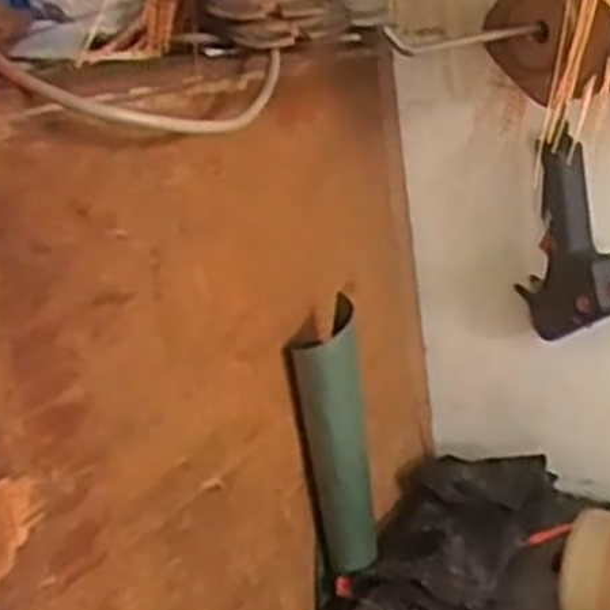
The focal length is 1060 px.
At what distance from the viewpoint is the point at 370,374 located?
2.209ft

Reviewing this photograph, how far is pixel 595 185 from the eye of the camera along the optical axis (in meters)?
0.630

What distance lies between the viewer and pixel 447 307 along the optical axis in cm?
74.2

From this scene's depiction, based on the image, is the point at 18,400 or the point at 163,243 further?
the point at 163,243

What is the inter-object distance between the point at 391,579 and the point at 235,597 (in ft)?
0.333

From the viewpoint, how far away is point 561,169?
24.26 inches

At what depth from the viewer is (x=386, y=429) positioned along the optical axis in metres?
0.702

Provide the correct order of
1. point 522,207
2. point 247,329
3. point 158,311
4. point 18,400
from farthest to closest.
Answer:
point 522,207 > point 247,329 > point 158,311 > point 18,400

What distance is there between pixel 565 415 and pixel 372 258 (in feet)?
0.566

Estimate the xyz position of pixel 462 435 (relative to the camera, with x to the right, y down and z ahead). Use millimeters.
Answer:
(113, 93, 760)

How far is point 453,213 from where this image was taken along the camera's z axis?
2.331 ft

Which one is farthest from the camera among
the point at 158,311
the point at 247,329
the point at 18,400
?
the point at 247,329

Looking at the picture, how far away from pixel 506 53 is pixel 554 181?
122mm

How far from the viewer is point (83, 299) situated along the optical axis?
47.6 cm

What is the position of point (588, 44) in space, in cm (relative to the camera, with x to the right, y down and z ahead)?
(13.7, -12.6, 49.3)

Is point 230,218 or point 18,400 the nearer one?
point 18,400

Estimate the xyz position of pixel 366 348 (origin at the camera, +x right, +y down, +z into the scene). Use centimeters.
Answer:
(3.9, 2.7, 67.3)

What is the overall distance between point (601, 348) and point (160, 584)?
1.053 feet

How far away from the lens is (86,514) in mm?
490

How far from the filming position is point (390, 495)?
2.383 feet

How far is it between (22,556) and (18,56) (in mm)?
253

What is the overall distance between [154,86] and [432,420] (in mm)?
363

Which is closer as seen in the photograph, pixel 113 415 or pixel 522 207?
pixel 113 415
